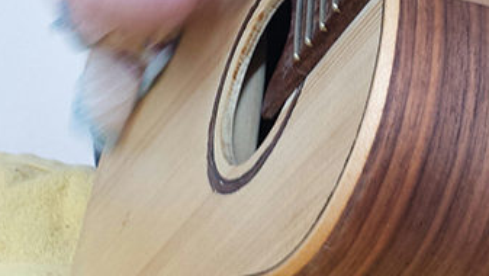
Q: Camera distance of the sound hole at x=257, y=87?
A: 59.7 cm
